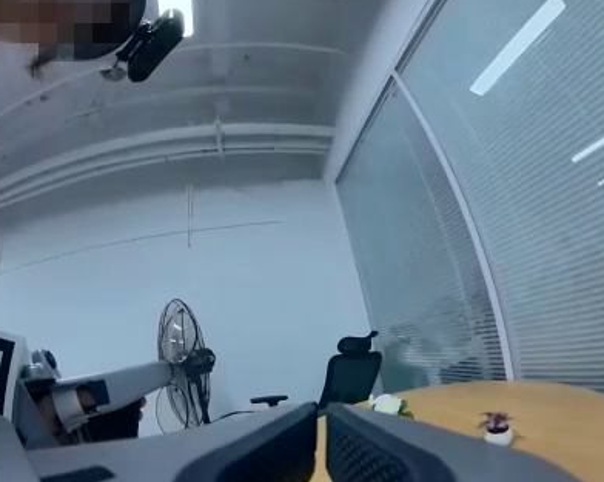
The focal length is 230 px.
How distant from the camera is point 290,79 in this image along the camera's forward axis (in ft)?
7.742

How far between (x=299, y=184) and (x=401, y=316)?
165.2cm

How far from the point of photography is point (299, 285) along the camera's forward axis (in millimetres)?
1886

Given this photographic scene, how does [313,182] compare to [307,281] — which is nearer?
[307,281]

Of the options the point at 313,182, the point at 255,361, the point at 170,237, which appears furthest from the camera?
the point at 313,182

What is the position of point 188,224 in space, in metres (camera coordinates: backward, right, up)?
(-2.040, -1.025, 0.176)

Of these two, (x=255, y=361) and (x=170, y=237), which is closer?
(x=255, y=361)

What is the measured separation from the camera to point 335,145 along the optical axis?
2.137m

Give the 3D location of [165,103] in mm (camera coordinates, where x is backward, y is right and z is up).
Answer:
(-2300, -1503, 1553)

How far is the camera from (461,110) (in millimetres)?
820

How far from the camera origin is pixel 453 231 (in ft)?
3.021

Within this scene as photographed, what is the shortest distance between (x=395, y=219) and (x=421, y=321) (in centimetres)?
63.2

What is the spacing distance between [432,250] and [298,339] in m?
1.189

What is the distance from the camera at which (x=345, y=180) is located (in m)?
1.986

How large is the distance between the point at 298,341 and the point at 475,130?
171.0 cm

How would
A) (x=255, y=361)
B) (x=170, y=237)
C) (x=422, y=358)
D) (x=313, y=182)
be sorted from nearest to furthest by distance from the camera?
(x=422, y=358), (x=255, y=361), (x=170, y=237), (x=313, y=182)

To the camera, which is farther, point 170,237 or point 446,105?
point 170,237

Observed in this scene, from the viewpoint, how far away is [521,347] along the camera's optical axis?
1.820 ft

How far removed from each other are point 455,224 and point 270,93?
2.202 m

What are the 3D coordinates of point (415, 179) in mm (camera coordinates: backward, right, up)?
(-1164, 599, 351)

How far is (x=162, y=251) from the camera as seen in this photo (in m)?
1.891

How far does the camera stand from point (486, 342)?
0.713 metres

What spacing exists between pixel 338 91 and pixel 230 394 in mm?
2693
